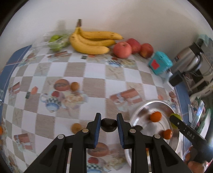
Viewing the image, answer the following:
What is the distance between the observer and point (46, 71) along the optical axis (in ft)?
0.71

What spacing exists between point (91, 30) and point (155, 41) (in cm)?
36.0

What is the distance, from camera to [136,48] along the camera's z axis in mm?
312

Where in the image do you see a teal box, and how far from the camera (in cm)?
[160,63], 27.1 cm

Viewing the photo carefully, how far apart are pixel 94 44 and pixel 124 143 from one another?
0.33 metres

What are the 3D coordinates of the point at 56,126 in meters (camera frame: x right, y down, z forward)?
(-0.129, 0.083, 0.166)

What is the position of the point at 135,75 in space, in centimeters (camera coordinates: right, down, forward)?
(10.2, -6.9, 28.4)

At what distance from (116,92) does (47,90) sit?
0.21 meters

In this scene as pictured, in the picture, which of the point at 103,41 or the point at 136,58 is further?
the point at 136,58

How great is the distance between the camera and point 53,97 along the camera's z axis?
0.19 meters

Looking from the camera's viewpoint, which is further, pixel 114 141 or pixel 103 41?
pixel 103 41

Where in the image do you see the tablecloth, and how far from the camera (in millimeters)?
[92, 74], 247 millimeters

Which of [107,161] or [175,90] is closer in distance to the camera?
[107,161]

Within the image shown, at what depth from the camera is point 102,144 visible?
0.17m

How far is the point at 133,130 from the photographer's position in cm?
7.9

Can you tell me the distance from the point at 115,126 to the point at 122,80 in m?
0.18

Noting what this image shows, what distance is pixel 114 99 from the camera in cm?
22.9

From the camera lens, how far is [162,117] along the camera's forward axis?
234mm

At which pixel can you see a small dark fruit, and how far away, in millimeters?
(108, 125), 111 millimeters

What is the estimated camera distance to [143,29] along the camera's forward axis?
290mm
